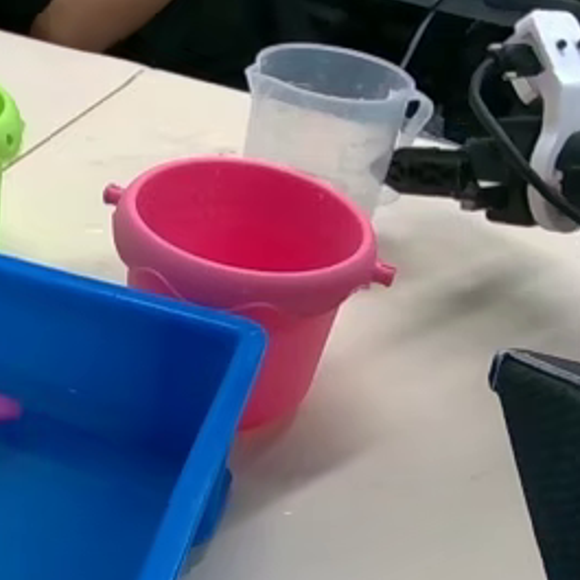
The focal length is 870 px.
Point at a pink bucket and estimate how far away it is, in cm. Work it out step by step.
Location: (250, 239)
Edges: (178, 160), (323, 347)
Size in the image = sqrt((323 - 178)^2 + (347 - 160)^2) = 237 px
Physical size: about 11.4 cm
Distance = focal length * physical size / size in the image = 870 * 11.4 / 237 = 41.8 cm
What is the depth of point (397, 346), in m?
0.472
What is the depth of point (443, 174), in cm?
50.5
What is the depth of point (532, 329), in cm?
49.8
